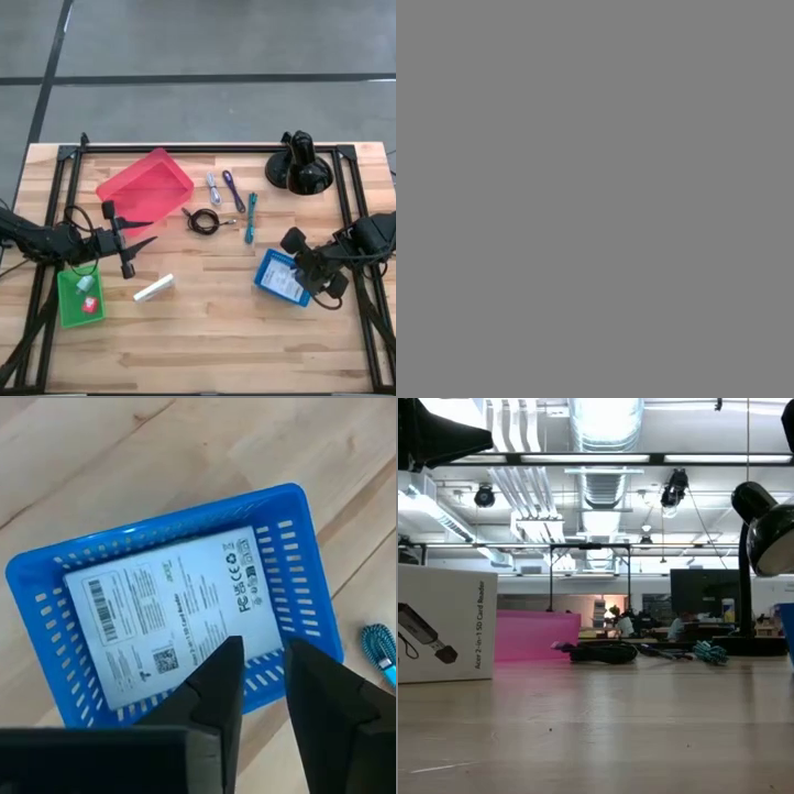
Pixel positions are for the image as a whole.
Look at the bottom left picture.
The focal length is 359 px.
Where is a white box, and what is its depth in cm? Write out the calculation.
Location: (178, 619)
Edges: (87, 642), (267, 584)
Apparent size = √((267 - 87)² + (642 - 584)²) = 189 px
True size ≈ 11.8 cm
Depth = focal length × true size / apparent size = 359 × 11.8 / 189 = 22.4 cm
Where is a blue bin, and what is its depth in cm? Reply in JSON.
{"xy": [35, 575], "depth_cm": 17.9}
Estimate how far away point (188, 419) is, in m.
0.235
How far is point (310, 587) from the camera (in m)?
0.213
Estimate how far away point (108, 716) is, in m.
0.210
